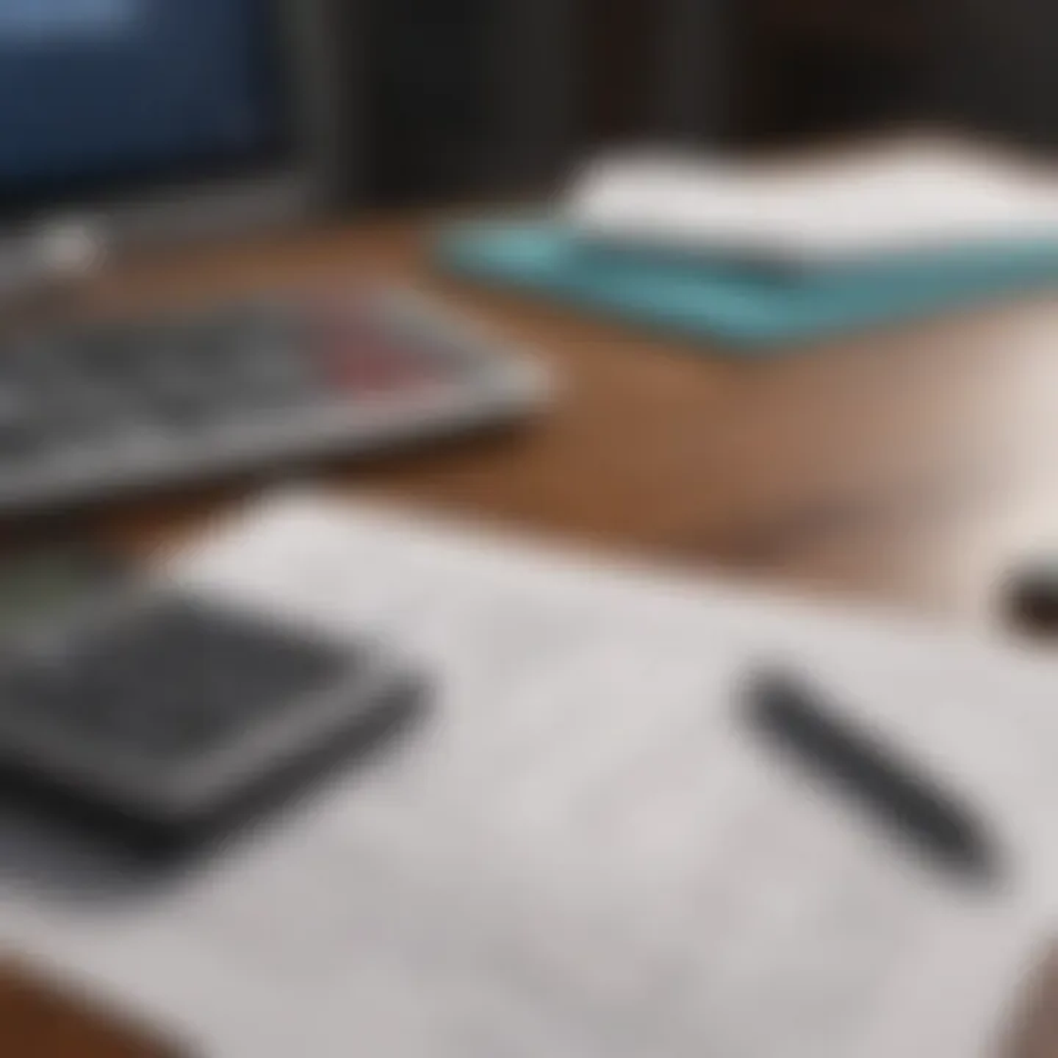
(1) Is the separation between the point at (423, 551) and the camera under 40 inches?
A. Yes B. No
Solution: B
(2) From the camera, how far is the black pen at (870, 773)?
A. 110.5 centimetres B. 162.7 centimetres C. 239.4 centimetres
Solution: A
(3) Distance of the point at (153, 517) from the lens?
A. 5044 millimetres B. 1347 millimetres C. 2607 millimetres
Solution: B
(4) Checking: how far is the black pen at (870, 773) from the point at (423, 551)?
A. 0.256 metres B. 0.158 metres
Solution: A
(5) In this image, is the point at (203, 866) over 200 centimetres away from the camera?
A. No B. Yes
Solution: A
